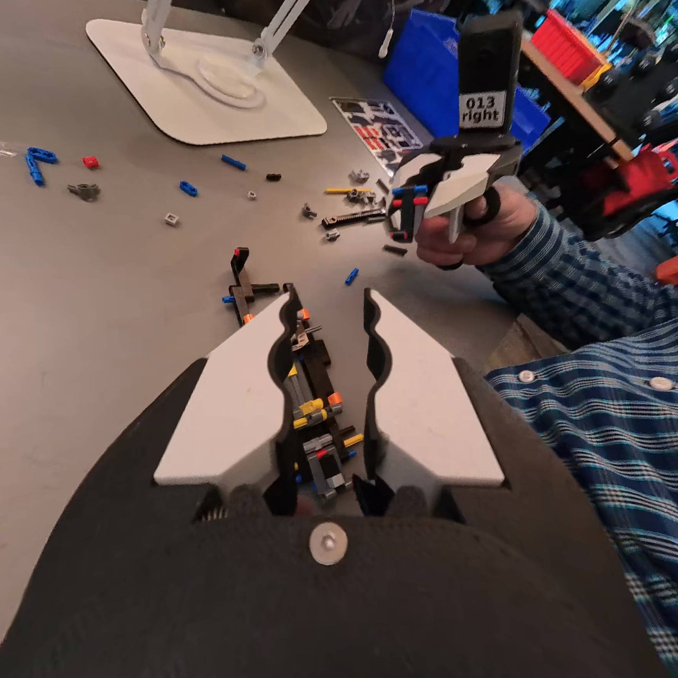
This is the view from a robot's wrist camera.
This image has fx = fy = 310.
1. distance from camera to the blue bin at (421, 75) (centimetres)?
Around 52.2 cm.
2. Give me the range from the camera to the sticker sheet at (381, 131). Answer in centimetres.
47.9 cm or so.
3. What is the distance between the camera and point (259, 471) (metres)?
It's roughly 0.070 m from the lens.
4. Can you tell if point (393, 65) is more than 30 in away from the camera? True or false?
false
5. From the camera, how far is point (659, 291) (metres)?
Its depth is about 0.363 m.
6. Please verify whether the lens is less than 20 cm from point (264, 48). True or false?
false
